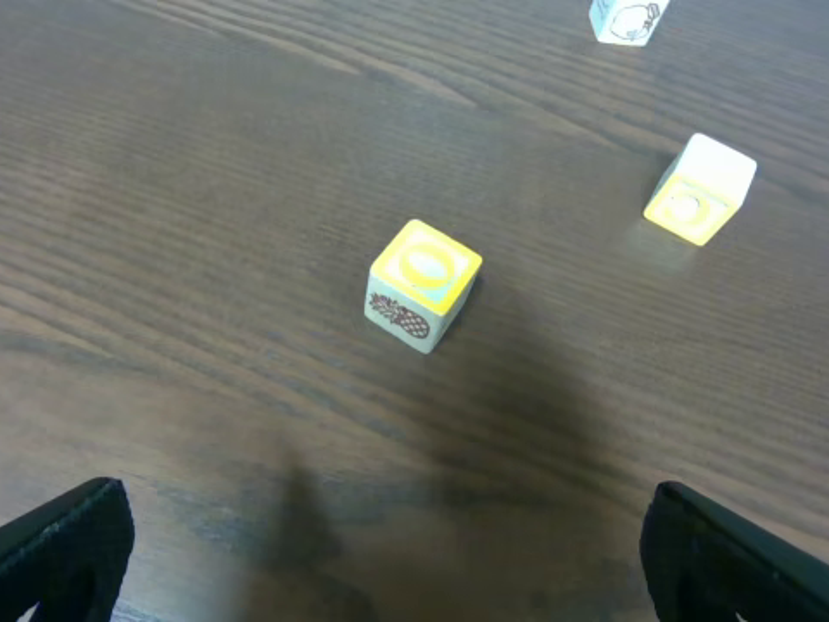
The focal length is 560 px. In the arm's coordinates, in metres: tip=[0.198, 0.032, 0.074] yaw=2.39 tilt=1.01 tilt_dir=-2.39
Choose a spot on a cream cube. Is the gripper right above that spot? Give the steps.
Cream cube: at (638, 25)
Going straight down, the gripper lands at: (347, 572)
Error right in the image: about 0.151 m
Error up in the image: about 0.281 m
Image right, in the arm's axes = (cos(yaw), sin(yaw)) = (cos(2.39), sin(2.39)) = (-0.731, 0.683)
Image up, in the arm's axes = (-sin(yaw), cos(yaw)) = (-0.683, -0.731)
Move = error right * image right + error up * image up = 0.151 * (-0.731, 0.683) + 0.281 * (-0.683, -0.731) = (-0.302, -0.102) m
Target = tip + move = (0.198, 0.032) + (-0.302, -0.102) = (-0.104, -0.070) m
Distance to move = sqrt((-0.302)^2 + (-0.102)^2) = 0.319 m
Lined up (within 0.02 m)? 0.319 >= 0.02, so no
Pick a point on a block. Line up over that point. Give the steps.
Block: at (425, 266)
Going straight down, the gripper lands at: (347, 572)
Error right in the image: about 0.021 m
Error up in the image: about 0.092 m
Image right, in the arm's axes = (cos(yaw), sin(yaw)) = (cos(2.39), sin(2.39)) = (-0.731, 0.683)
Image up, in the arm's axes = (-sin(yaw), cos(yaw)) = (-0.683, -0.731)
Move = error right * image right + error up * image up = 0.021 * (-0.731, 0.683) + 0.092 * (-0.683, -0.731) = (-0.078, -0.053) m
Target = tip + move = (0.198, 0.032) + (-0.078, -0.053) = (0.120, -0.021) m
Distance to move = sqrt((-0.078)^2 + (-0.053)^2) = 0.094 m
Lined up before moving (within 0.02 m)? 0.094 >= 0.02, so no
